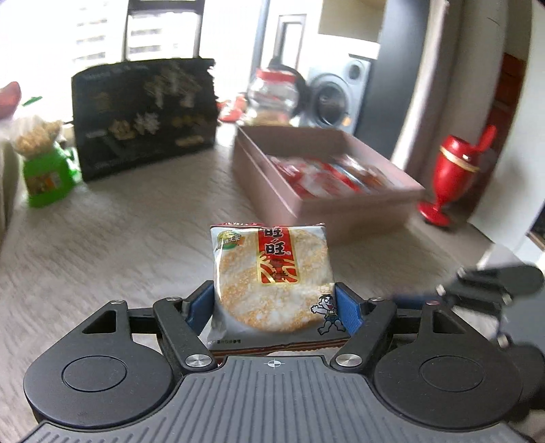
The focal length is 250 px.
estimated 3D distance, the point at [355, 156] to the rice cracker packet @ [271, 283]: 35.0 cm
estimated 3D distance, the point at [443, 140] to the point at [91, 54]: 284.0 cm
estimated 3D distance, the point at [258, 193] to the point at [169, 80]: 22.4 cm
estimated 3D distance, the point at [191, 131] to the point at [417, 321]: 38.9 cm
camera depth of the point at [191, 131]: 37.0 cm
